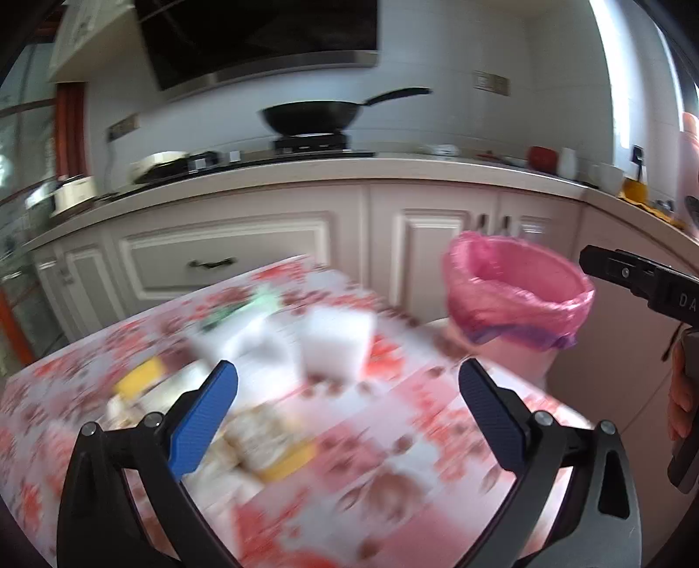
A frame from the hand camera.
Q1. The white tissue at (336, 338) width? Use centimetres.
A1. Around 6.9 cm.

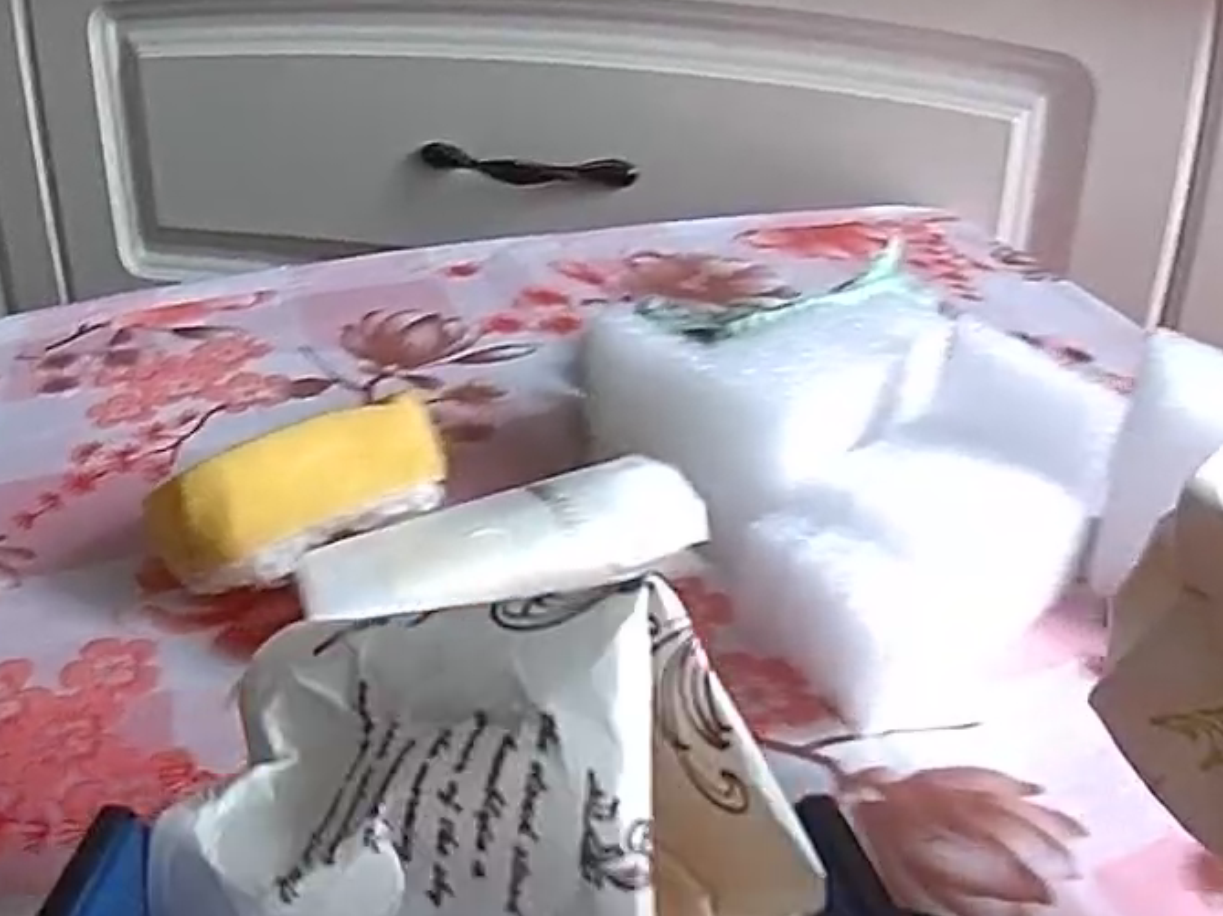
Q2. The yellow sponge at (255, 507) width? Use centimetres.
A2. Around 2.7 cm.

